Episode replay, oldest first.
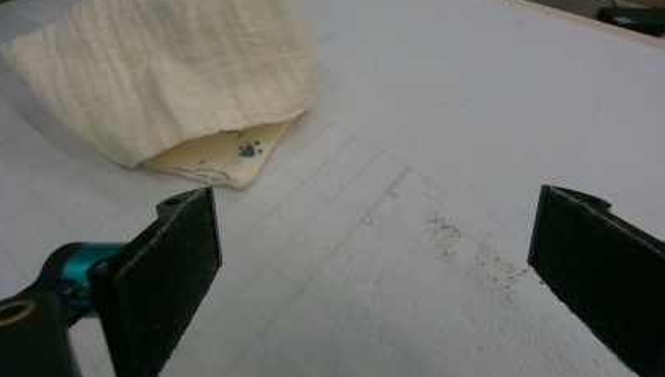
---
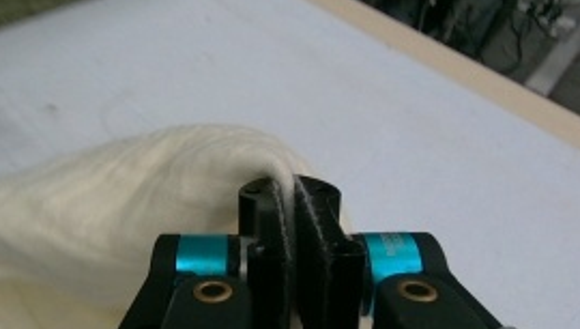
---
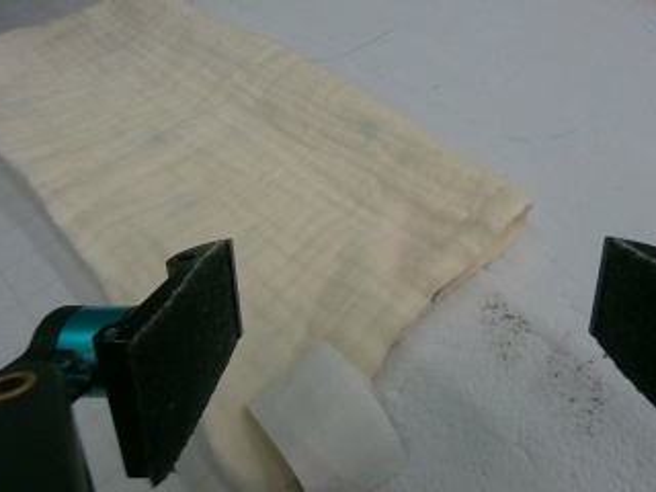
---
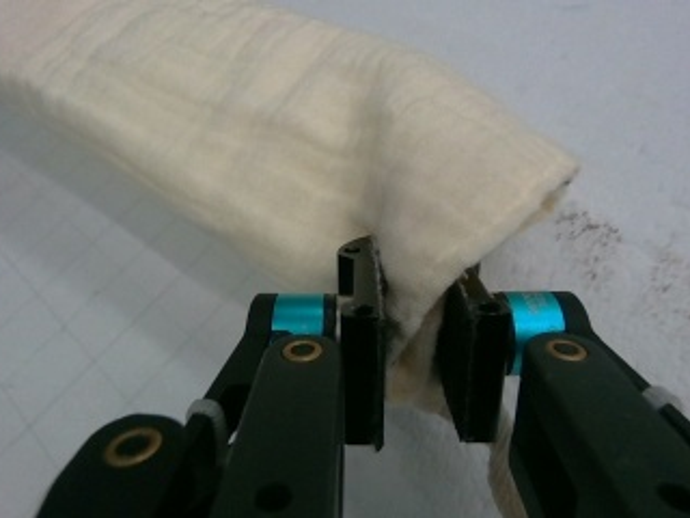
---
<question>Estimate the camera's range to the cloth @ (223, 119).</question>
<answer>13.7 cm.</answer>
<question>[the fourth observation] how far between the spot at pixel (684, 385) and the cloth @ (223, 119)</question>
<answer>13.8 cm.</answer>
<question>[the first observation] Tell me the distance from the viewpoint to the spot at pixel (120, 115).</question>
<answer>18.6 cm.</answer>
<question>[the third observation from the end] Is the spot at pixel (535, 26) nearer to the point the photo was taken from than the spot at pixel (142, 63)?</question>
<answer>No.</answer>
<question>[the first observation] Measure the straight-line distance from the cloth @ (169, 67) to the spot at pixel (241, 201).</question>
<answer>8.1 cm.</answer>
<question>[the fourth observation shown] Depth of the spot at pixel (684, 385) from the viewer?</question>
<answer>10.7 cm.</answer>
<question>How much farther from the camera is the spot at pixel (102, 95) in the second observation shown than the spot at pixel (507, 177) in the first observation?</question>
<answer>10.3 cm.</answer>
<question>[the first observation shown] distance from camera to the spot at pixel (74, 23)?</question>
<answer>19.4 cm.</answer>
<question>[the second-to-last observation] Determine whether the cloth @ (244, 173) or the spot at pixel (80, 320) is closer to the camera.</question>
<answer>The spot at pixel (80, 320).</answer>
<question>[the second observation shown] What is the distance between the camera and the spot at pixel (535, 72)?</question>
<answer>158.1 cm.</answer>
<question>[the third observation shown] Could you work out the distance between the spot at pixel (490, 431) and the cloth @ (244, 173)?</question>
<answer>14.7 cm.</answer>
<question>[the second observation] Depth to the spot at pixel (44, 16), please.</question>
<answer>36.2 cm.</answer>
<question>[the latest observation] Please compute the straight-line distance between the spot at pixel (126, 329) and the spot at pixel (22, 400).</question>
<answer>3.5 cm.</answer>
